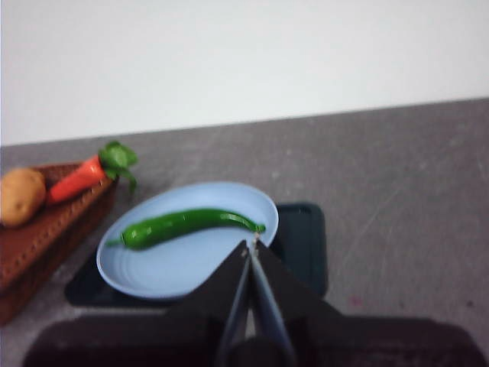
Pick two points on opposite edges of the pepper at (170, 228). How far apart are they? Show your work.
Physical size ≈ 14.4 cm
Edge pixels: (121, 235), (247, 218)
Size in the image = √((247 − 121)² + (235 − 218)²) = 127 px
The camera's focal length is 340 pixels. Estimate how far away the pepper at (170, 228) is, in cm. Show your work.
Depth = focal length × physical size / size in the image = 340 × 14.4 / 127 = 38.6 cm
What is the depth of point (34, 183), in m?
0.483
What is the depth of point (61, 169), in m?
0.529
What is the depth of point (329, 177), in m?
0.497
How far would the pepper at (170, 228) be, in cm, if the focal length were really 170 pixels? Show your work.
Depth = focal length × physical size / size in the image = 170 × 14.4 / 127 = 19.3 cm
